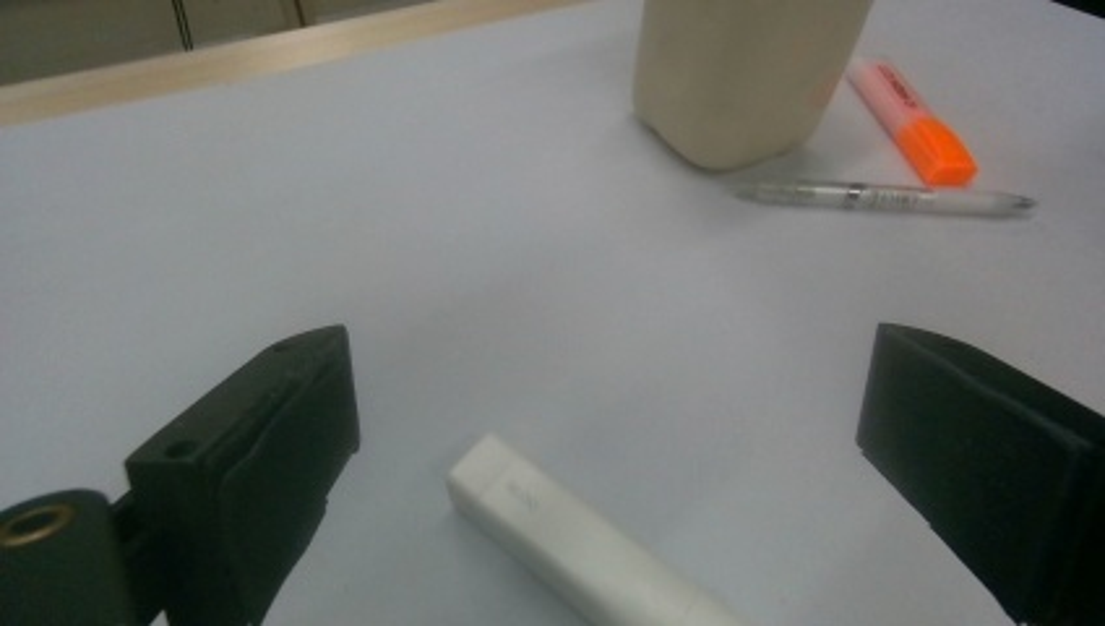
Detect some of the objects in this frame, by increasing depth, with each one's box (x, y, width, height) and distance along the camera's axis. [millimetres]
1. white rectangular block: [448, 436, 292, 190], 142 mm
2. beige container: [633, 0, 237, 170], 245 mm
3. silver pen: [732, 180, 303, 36], 270 mm
4. orange highlighter: [847, 57, 130, 128], 292 mm

